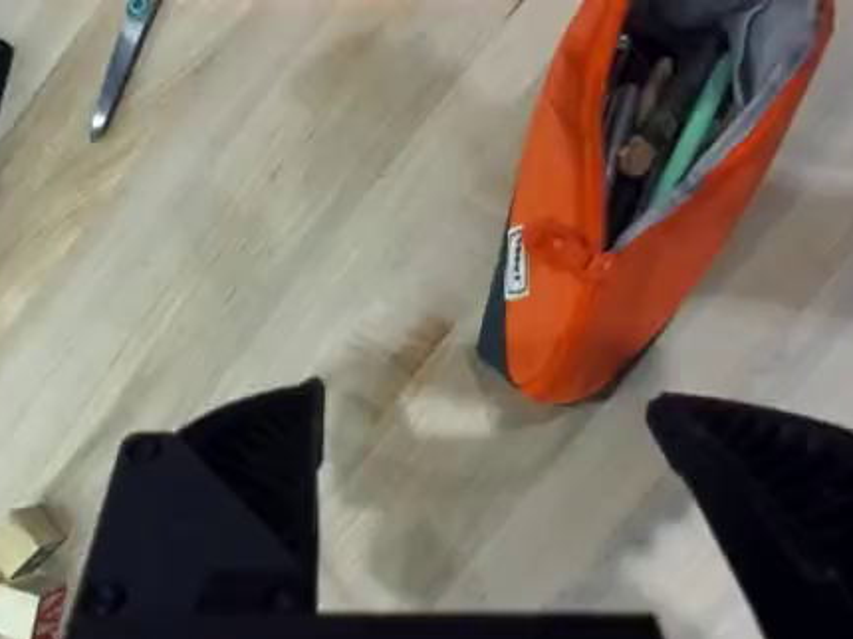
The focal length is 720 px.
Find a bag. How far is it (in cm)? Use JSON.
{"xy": [584, 296], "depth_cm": 32.0}
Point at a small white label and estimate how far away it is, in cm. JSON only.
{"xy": [518, 260], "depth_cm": 36.7}
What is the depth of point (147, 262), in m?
0.465
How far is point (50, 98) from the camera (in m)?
0.491
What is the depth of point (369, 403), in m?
0.427
